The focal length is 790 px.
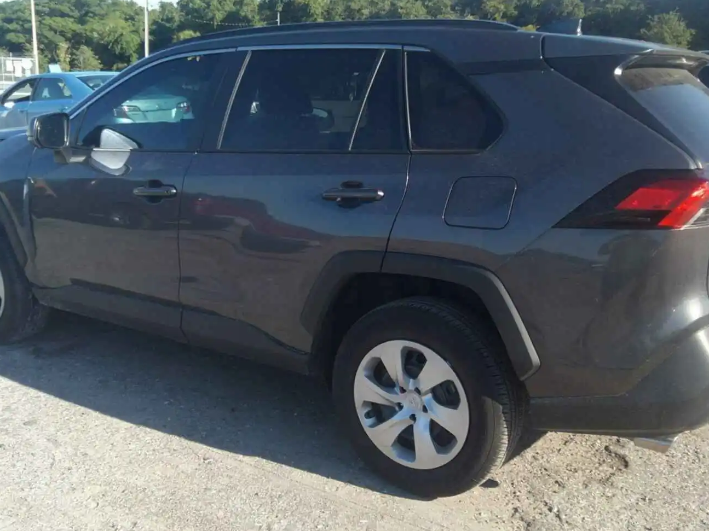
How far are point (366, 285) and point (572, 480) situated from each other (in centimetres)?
124

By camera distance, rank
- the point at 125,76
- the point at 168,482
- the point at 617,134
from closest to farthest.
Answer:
the point at 617,134
the point at 168,482
the point at 125,76

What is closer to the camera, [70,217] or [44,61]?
[70,217]

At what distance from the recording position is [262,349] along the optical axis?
3.72 meters

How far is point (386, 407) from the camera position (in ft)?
11.0

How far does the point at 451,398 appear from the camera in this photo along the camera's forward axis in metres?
3.17

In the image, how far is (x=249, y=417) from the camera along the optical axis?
4078mm

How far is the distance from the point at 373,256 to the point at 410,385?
0.55 metres

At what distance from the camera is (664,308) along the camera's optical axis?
2.76 m

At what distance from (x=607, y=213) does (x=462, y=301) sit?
71cm

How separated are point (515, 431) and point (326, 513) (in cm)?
83

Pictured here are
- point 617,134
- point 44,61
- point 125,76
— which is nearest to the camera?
point 617,134

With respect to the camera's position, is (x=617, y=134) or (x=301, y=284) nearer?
(x=617, y=134)

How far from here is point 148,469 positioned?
355 cm

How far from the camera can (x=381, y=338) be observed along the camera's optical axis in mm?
3242

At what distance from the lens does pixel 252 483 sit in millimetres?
3433

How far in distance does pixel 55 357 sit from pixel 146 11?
5164cm

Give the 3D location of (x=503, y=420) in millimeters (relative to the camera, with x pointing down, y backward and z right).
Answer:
(600, -3055, 577)

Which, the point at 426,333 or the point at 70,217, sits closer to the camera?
the point at 426,333

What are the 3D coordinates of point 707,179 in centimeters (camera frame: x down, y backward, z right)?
(-30, -271, 122)

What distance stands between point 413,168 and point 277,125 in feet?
2.70

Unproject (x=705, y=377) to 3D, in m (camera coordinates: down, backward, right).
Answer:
(0.40, -2.82, 1.26)

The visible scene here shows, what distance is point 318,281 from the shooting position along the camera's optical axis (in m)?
3.40
